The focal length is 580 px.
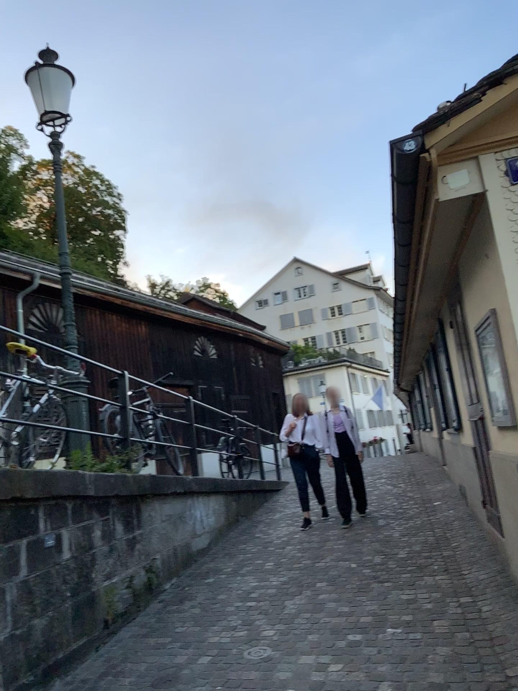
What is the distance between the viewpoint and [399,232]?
14.0 ft

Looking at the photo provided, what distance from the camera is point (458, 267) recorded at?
4.29m

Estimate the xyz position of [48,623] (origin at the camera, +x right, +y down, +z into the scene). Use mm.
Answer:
(-1327, 1810, 3652)

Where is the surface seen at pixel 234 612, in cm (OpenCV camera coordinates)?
(-18, 211, 443)

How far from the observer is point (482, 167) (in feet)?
10.9

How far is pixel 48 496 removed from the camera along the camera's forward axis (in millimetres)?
3783

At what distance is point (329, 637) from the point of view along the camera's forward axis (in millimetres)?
3777

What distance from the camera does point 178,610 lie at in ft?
15.2

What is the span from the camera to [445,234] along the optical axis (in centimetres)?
389

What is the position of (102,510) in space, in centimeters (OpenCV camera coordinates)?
(-121, 134, 449)

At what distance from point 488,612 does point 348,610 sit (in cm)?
96

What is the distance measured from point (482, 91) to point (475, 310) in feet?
4.89

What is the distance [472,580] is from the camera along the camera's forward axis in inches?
176

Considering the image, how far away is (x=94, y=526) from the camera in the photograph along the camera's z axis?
4.35 metres
